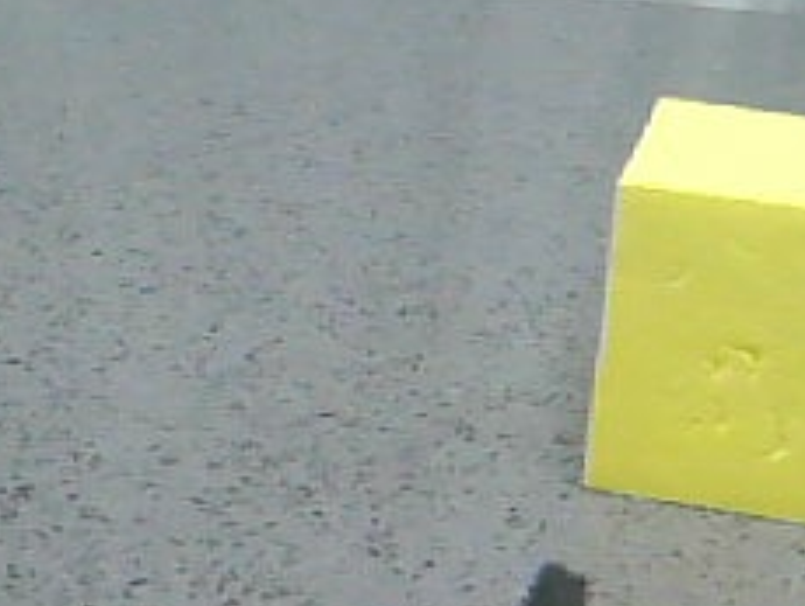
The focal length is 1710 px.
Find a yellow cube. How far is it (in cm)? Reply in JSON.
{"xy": [785, 246], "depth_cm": 30.1}
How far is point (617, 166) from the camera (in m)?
0.521
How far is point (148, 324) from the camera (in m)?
0.384
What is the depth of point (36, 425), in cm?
33.5
